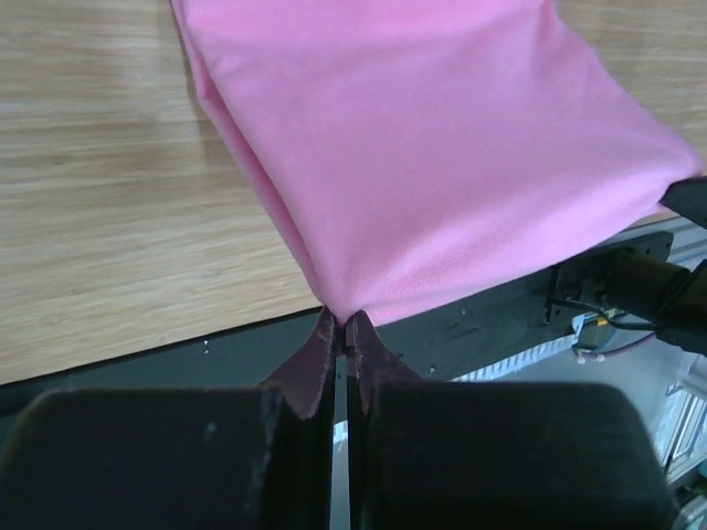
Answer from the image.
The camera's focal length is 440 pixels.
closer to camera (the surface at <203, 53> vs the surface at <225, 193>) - the surface at <203, 53>
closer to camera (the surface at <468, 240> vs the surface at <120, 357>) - the surface at <468, 240>
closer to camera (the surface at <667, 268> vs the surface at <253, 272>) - the surface at <253, 272>
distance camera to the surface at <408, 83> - 24.0 cm
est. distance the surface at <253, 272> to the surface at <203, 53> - 12.5 cm
